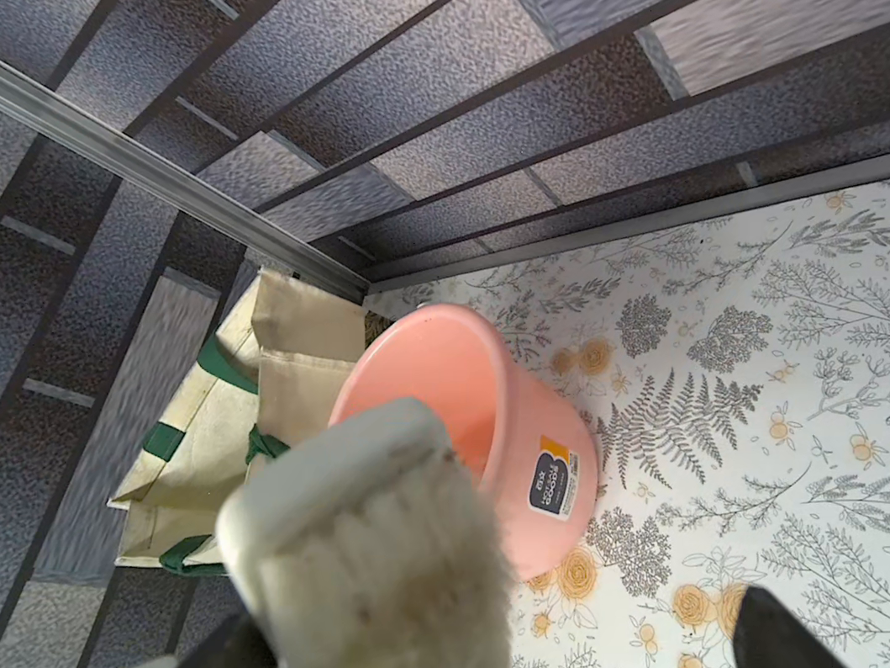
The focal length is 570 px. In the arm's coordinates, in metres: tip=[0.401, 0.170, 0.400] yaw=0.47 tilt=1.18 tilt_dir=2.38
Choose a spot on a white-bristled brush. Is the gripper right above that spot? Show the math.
White-bristled brush: at (366, 564)
Going straight down, the gripper lands at: (504, 623)
Gap right in the image ~ -0.004 m
Gap up in the image ~ 0.004 m
Image right, in the arm's axes = (cos(yaw), sin(yaw)) = (cos(0.47), sin(0.47)) = (0.892, 0.453)
Image up, in the arm's axes = (-sin(yaw), cos(yaw)) = (-0.453, 0.892)
Move = gap right * image right + gap up * image up = -0.004 * (0.892, 0.453) + 0.004 * (-0.453, 0.892) = (-0.005, 0.002) m
Target = tip + move = (0.401, 0.170) + (-0.005, 0.002) = (0.396, 0.172) m
Length of the move = sqrt((-0.005)**2 + 0.002**2) = 0.005 m
Lined up (within 0.02 m)? 0.005 < 0.02, so yes
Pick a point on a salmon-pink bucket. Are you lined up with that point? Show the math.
Salmon-pink bucket: at (523, 441)
Going straight down, the gripper lands at: (504, 623)
Gap right in the image ~ -0.169 m (measured in the arm's xy plane; from this camera angle, the point appears right of the landing spot)
Gap up in the image ~ 0.143 m
Image right, in the arm's axes = (cos(yaw), sin(yaw)) = (cos(0.47), sin(0.47)) = (0.892, 0.453)
Image up, in the arm's axes = (-sin(yaw), cos(yaw)) = (-0.453, 0.892)
Move = gap right * image right + gap up * image up = -0.169 * (0.892, 0.453) + 0.143 * (-0.453, 0.892) = (-0.216, 0.051) m
Target = tip + move = (0.401, 0.170) + (-0.216, 0.051) = (0.185, 0.221) m
Length of the move = sqrt((-0.216)**2 + 0.051**2) = 0.222 m
Lined up (within 0.02 m)? 0.222 >= 0.02, so no
